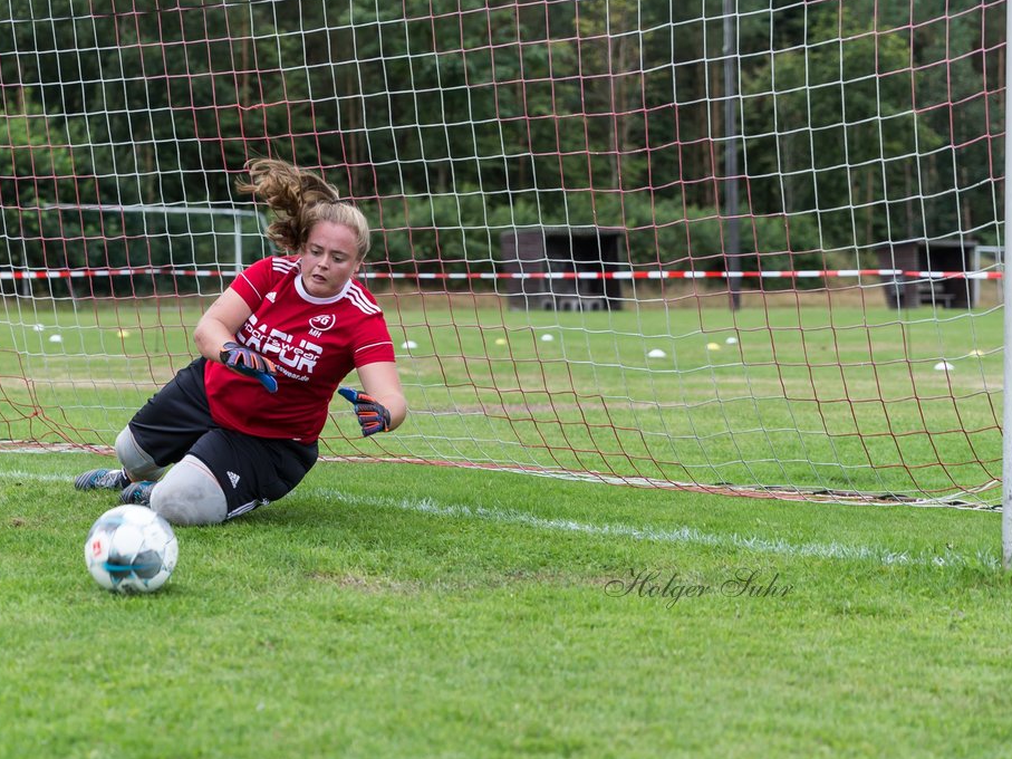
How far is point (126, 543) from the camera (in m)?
3.777
